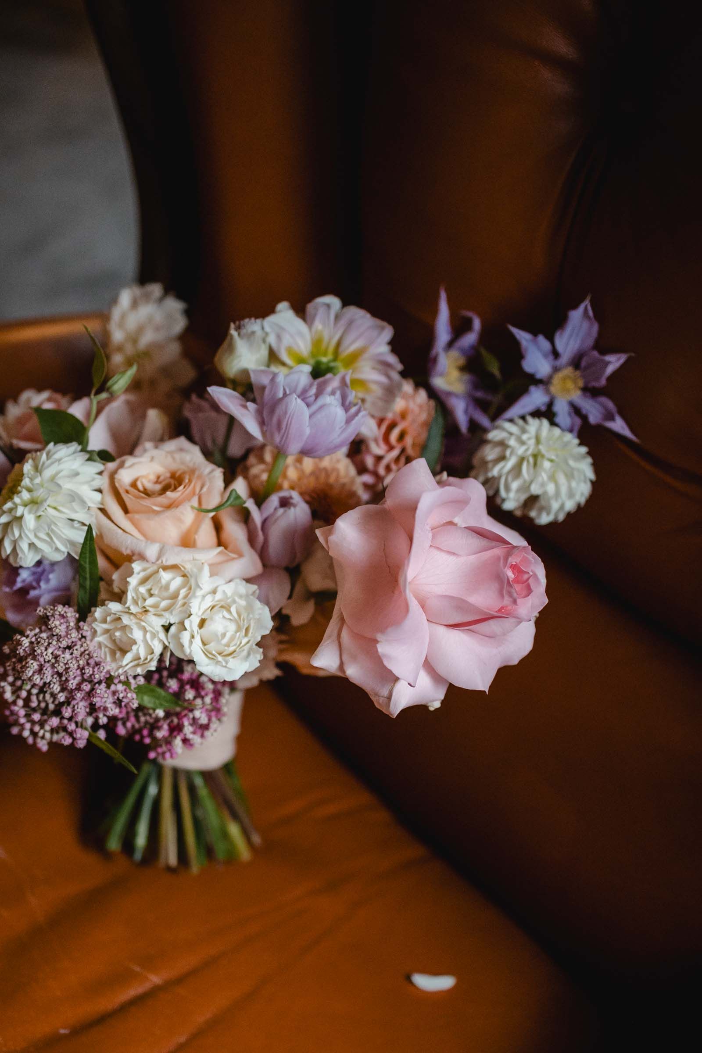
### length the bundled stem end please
7.6 cm

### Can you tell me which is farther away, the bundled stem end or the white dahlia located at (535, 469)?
The bundled stem end

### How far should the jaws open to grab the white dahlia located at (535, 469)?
5.3 cm

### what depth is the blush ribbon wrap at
52.0 cm

